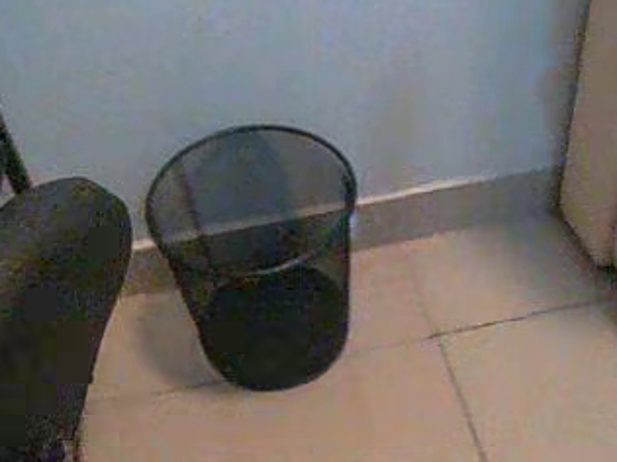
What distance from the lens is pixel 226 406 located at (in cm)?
101.9

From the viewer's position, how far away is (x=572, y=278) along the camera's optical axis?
108.3cm

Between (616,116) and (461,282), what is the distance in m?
0.31

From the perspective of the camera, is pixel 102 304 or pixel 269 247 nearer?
pixel 102 304

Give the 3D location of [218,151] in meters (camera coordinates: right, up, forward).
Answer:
(-0.116, 0.102, 1.024)

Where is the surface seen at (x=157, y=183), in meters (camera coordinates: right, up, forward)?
(-0.185, 0.059, 0.984)

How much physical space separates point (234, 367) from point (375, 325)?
0.20 metres

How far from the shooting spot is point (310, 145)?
40.16 inches

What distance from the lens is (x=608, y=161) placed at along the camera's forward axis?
0.99 m

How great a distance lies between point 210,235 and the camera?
3.650ft

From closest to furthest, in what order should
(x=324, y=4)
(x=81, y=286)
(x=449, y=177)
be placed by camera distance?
1. (x=81, y=286)
2. (x=324, y=4)
3. (x=449, y=177)

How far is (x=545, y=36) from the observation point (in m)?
0.99

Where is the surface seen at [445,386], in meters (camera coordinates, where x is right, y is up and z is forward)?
(0.168, -0.190, 0.999)

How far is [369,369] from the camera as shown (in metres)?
1.03

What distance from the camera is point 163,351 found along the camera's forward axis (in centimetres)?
108.8

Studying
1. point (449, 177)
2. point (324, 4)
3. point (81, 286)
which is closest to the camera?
point (81, 286)

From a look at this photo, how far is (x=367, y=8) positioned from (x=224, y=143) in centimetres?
25.0

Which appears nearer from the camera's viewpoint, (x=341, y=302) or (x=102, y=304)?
(x=102, y=304)

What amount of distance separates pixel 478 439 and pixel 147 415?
0.41m

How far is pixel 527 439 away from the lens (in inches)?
37.25

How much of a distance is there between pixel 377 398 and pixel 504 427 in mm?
154

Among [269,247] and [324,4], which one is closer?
[324,4]

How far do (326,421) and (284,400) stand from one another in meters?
0.06
